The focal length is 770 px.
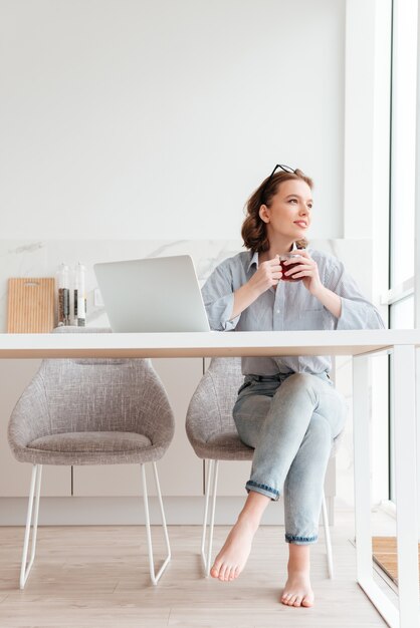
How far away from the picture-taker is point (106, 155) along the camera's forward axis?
4141 millimetres

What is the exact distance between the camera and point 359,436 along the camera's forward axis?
6.93 feet

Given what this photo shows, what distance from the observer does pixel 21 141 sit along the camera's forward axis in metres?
4.13

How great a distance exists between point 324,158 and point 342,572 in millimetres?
2417

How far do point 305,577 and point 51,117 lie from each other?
2991 millimetres

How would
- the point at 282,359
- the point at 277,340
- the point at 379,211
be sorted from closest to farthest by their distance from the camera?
the point at 277,340, the point at 282,359, the point at 379,211

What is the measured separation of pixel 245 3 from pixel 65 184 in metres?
1.39

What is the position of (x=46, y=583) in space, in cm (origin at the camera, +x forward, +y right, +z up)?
(224, -47, -78)

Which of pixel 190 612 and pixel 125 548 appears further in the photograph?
pixel 125 548

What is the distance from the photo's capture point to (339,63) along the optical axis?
418 centimetres

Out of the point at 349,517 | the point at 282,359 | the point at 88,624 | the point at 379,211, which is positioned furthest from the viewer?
the point at 379,211

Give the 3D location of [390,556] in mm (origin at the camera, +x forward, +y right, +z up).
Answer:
(2553, 597, -803)

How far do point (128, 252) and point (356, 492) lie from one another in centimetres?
223

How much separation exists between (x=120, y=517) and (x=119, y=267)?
69.1 inches

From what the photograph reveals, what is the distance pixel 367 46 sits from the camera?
406 centimetres

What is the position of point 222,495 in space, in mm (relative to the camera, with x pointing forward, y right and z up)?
(3129, 51, -736)

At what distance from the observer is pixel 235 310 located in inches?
86.1

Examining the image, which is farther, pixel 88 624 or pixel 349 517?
pixel 349 517

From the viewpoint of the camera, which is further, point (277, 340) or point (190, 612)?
point (190, 612)

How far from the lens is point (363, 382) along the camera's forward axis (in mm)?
2141

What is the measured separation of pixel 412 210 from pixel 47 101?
2009 mm

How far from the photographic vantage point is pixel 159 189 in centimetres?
414

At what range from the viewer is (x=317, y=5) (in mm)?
4188
